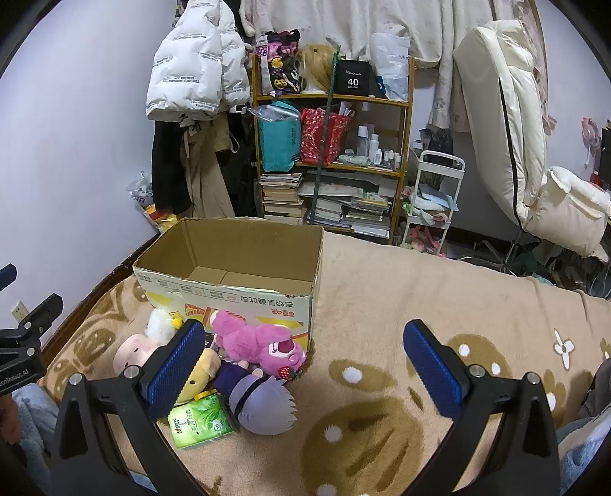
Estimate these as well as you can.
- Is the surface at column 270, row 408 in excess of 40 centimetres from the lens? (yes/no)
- No
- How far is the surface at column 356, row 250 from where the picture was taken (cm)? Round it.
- 49 centimetres
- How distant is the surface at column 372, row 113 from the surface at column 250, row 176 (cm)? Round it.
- 73 centimetres
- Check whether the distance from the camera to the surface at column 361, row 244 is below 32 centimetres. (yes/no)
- No
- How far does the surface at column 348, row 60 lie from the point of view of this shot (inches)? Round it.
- 28 inches
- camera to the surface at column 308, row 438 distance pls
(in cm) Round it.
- 20 centimetres
